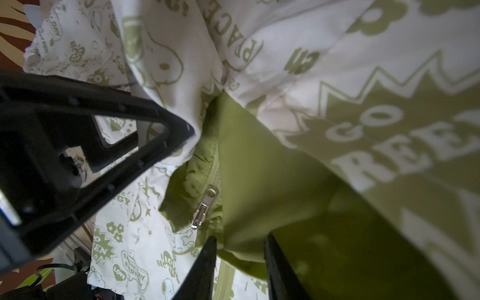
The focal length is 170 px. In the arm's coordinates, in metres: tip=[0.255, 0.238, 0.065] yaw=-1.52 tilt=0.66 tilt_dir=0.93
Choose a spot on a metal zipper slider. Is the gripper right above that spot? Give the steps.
Metal zipper slider: pixel (210, 193)
Where the gripper would land: (251, 233)
Error right in the image: about -0.047 m
Error up in the image: about 0.012 m
Image right, in the arm's axes = (cos(yaw), sin(yaw)) = (cos(-1.52), sin(-1.52)) = (0.051, -0.999)
Image up, in the arm's axes = (-sin(yaw), cos(yaw)) = (0.999, 0.051)
Move = error right * image right + error up * image up = -0.047 * (0.051, -0.999) + 0.012 * (0.999, 0.051) = (0.010, 0.048) m
Goal = tip + move = (0.255, 0.238) + (0.010, 0.048) = (0.265, 0.286) m
Distance to move = sqrt(0.010^2 + 0.048^2) = 0.049 m
Lined up (within 0.02 m)? 0.049 >= 0.02, so no
